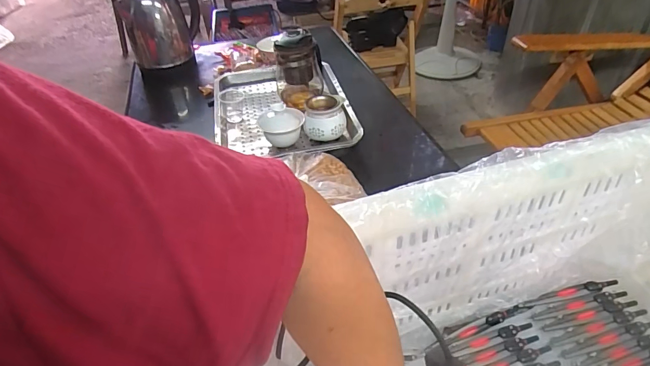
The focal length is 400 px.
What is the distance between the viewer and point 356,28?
1654 millimetres

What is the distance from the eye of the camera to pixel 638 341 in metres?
0.462

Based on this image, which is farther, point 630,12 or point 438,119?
point 438,119

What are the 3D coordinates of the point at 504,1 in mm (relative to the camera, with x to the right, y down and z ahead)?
(930, -943, 2098)

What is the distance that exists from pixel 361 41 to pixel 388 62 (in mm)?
187

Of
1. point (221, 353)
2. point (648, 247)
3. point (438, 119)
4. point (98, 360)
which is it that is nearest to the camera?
point (98, 360)

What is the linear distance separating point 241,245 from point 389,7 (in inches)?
55.93

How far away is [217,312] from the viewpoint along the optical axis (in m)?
0.188

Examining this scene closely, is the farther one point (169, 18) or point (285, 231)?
point (169, 18)

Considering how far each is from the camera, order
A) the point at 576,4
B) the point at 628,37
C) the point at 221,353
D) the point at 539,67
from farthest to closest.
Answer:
the point at 539,67 > the point at 576,4 > the point at 628,37 > the point at 221,353

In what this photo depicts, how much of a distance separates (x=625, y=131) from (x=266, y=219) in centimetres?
38.1

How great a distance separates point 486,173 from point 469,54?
6.177ft

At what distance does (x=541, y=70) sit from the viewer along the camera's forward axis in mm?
1448

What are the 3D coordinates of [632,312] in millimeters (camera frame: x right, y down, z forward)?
(375, 158, 494)

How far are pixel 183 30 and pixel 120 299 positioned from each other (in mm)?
1043

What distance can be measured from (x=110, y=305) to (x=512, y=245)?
40.3 centimetres

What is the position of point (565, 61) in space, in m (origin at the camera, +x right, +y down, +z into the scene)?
(0.632, -0.319, 1.063)

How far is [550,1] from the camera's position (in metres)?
1.264

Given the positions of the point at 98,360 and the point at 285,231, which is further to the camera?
the point at 285,231

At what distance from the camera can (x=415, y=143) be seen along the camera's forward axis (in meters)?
0.753

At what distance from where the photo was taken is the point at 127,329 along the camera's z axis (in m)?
0.168

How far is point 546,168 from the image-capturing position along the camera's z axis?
0.374 meters

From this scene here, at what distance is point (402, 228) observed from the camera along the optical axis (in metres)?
0.359
